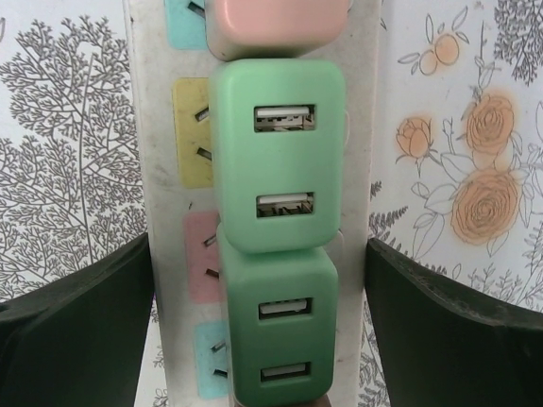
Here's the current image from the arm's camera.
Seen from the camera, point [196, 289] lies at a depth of 129 mm.
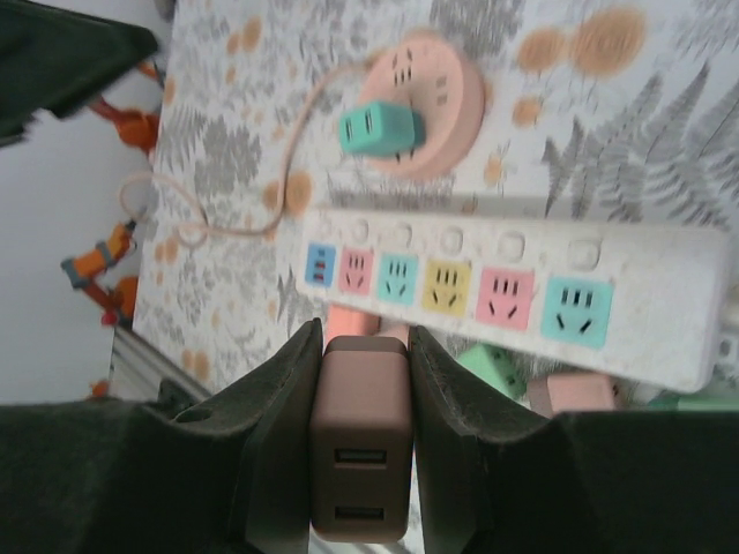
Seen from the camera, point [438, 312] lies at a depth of 303 mm.
